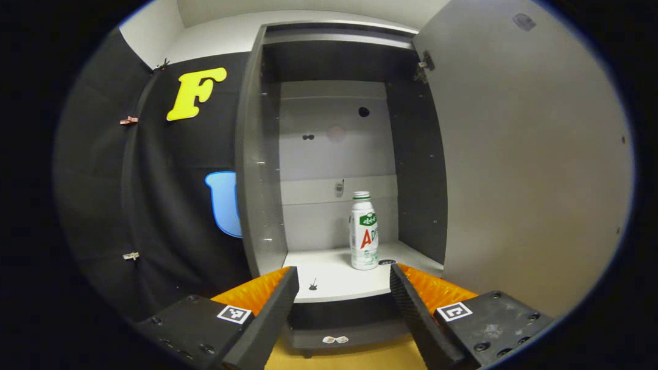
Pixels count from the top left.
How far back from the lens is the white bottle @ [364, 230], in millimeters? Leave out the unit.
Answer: 383
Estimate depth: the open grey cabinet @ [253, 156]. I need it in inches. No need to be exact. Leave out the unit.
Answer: 12
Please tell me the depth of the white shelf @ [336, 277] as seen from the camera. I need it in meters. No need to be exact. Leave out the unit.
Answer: 0.37
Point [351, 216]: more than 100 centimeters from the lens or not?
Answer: No
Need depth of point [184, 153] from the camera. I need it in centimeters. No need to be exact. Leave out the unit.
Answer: 64
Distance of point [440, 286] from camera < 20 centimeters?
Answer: Yes
